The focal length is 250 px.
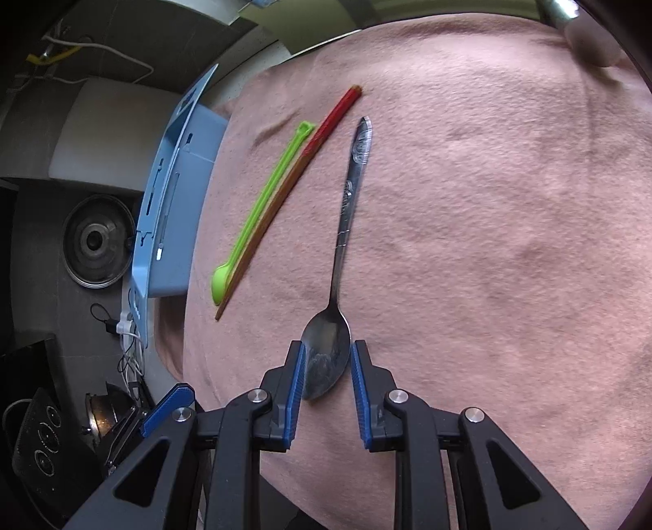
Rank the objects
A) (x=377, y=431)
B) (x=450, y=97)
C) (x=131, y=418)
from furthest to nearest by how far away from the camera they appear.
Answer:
(x=131, y=418)
(x=450, y=97)
(x=377, y=431)

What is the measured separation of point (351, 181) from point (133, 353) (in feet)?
3.023

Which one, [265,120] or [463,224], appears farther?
[265,120]

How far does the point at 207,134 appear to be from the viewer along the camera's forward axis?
248mm

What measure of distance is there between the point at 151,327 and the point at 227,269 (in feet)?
1.564

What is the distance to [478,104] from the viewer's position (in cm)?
8.5

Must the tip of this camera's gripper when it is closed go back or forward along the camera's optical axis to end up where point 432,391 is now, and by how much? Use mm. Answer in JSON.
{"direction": "back", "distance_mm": 30}

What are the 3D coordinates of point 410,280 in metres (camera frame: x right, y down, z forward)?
(0.037, -0.001, 0.110)

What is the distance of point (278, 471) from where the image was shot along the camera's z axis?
164mm

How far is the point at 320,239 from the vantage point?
14.4 cm

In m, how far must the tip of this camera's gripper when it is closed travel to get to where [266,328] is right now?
0.060

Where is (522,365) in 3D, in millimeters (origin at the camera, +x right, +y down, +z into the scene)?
(78, 33, 75)

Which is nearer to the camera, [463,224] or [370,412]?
[370,412]

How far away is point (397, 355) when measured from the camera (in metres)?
0.112

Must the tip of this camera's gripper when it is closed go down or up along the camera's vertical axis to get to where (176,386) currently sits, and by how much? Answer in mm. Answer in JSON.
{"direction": "down", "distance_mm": 38}

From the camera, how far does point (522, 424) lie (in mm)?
70

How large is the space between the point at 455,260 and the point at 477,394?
0.192ft

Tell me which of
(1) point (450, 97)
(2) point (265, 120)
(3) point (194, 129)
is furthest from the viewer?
(3) point (194, 129)

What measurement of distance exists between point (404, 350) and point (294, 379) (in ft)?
0.169

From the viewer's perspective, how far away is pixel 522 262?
7.9cm

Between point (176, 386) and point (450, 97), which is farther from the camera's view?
point (176, 386)

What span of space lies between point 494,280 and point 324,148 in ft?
0.412

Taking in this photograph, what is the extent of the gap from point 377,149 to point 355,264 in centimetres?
6.5

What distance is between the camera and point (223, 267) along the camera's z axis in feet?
0.676

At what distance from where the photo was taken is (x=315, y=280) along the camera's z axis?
0.475 ft

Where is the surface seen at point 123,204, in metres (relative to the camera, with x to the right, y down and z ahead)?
(-0.668, -0.259, 0.592)

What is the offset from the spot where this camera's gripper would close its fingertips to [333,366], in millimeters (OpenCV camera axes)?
(2, 8, 1)
